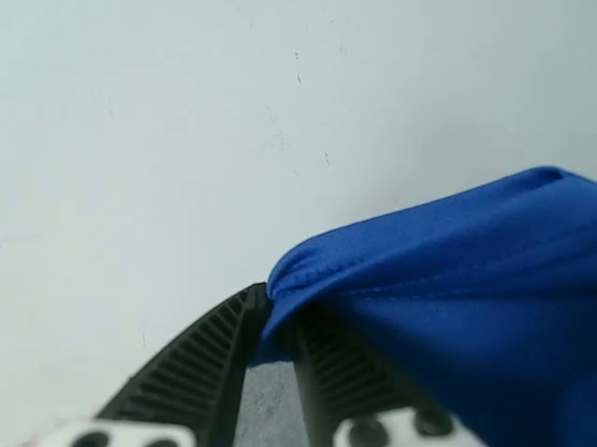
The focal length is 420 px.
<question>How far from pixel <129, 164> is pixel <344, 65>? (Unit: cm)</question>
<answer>roughly 14.7 centimeters</answer>
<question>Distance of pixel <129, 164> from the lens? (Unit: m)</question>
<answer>Estimated at 0.268 meters.</answer>
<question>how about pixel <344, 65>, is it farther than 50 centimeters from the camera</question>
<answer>no</answer>
